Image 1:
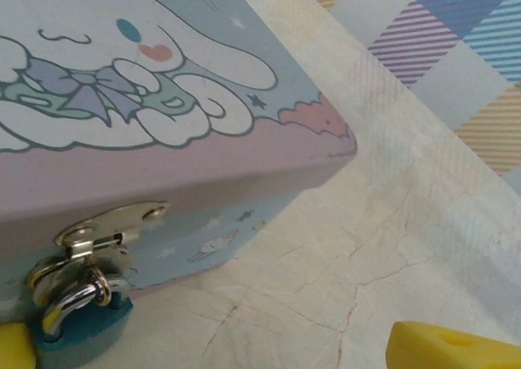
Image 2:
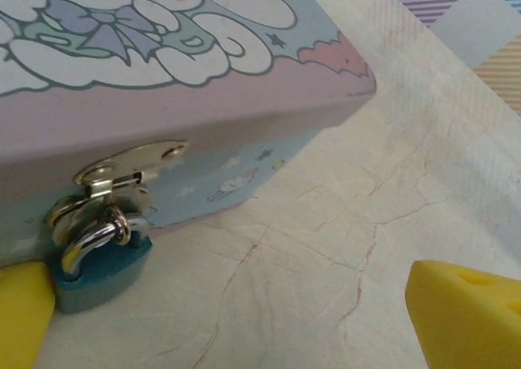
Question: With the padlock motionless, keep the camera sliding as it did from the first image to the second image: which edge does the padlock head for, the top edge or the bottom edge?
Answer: the top edge

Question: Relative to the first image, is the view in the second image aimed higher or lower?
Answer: lower

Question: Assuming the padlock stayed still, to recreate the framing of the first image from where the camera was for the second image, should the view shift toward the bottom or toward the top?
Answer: toward the top

